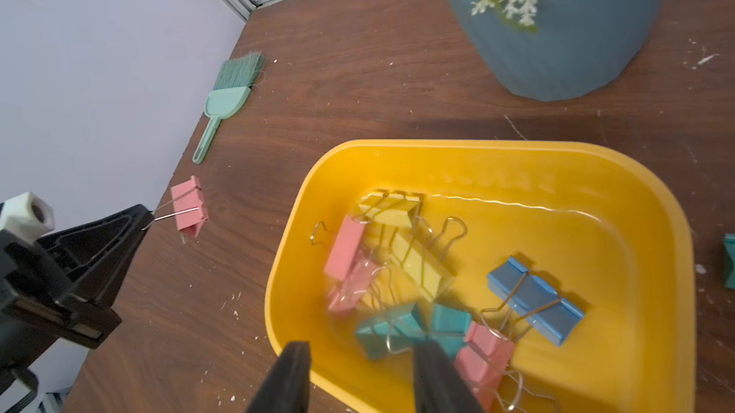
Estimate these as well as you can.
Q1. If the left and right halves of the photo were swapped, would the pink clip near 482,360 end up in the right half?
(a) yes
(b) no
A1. b

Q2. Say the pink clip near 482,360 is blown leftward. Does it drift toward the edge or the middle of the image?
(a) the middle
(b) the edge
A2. a

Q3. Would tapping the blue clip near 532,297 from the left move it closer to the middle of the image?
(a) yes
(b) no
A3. b

